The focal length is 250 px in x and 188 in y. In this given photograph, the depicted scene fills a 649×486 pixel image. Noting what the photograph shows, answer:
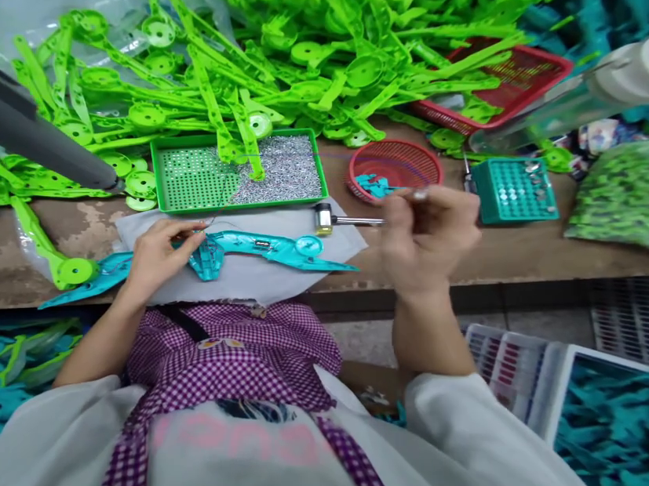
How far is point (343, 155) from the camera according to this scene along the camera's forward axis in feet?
1.471

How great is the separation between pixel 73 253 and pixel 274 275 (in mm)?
302

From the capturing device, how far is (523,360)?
1096 millimetres

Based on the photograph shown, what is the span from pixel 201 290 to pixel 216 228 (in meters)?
0.124

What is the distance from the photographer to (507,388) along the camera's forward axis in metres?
1.108

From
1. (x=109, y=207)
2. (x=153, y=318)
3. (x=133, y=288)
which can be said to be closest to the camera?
(x=133, y=288)

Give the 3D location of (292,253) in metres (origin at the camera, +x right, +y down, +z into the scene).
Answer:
(-0.050, 0.020, 0.382)

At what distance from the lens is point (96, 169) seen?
15.6 centimetres

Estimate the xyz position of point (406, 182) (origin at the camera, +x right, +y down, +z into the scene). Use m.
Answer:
(0.122, -0.130, 0.471)

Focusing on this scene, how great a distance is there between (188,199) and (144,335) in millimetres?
305

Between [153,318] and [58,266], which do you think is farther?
[153,318]

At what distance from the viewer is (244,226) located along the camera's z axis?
1.187 feet

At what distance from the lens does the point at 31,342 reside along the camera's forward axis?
19.19 inches

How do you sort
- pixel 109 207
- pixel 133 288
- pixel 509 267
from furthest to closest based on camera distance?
pixel 509 267, pixel 109 207, pixel 133 288

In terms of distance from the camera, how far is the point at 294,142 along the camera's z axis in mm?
386

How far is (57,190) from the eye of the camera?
258 mm

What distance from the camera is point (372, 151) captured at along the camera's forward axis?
0.450 m

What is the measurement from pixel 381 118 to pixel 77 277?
590 mm

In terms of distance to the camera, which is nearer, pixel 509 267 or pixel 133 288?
pixel 133 288

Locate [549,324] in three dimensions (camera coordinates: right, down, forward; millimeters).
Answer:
(1017, 523, 1665)

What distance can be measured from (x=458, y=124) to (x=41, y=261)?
68.9cm

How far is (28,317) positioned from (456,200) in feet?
3.241
